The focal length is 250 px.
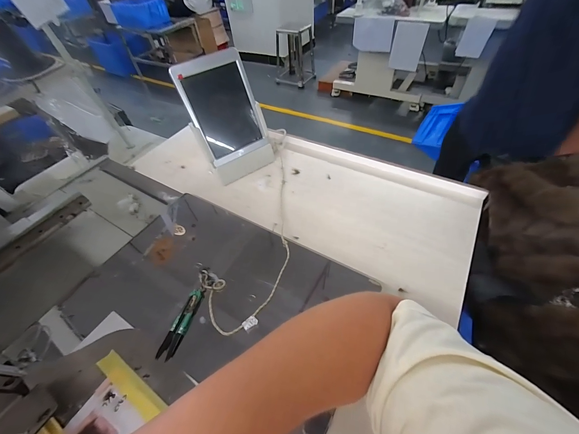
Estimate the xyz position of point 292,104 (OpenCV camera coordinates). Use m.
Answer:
(0.032, -1.090, 2.433)

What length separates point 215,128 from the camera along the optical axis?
0.582 metres

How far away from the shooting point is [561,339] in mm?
338

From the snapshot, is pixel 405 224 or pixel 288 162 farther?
pixel 288 162

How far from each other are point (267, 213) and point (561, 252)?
0.520 meters

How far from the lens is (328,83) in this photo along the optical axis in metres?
2.582

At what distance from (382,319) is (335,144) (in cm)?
256.5

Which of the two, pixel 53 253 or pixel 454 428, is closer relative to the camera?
pixel 454 428

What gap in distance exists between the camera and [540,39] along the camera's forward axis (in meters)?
0.578

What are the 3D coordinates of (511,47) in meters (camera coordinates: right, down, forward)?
(0.569, -0.433, 0.642)

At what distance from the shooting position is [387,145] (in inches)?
100.32

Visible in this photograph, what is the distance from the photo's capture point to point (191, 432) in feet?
0.534

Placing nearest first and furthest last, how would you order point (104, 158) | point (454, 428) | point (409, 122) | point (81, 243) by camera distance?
point (454, 428) → point (81, 243) → point (104, 158) → point (409, 122)

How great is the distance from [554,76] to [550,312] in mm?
580

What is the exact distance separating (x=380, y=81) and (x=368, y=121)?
1.202 ft

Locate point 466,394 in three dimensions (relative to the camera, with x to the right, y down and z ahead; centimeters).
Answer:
(12.5, 12.5, 17.6)

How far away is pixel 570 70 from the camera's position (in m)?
0.560

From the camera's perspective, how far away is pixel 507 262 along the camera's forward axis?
1.484 ft

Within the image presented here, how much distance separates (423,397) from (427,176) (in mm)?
476

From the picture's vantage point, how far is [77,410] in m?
0.323

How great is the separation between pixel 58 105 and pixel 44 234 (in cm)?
43.7

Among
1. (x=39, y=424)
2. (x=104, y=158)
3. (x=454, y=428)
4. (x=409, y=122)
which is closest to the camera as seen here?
(x=454, y=428)

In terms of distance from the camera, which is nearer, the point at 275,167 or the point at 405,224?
the point at 405,224
